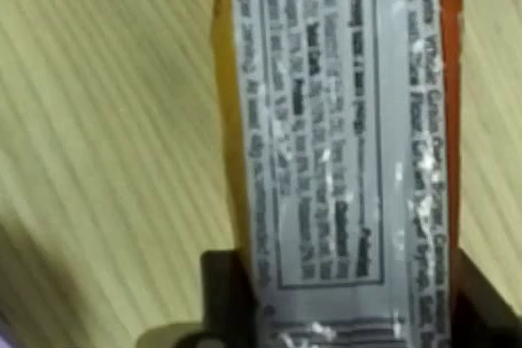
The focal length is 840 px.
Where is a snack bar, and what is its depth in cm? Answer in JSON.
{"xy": [335, 130], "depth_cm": 14.1}
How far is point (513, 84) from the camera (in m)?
0.233
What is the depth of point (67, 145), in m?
0.236
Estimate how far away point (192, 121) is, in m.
0.234
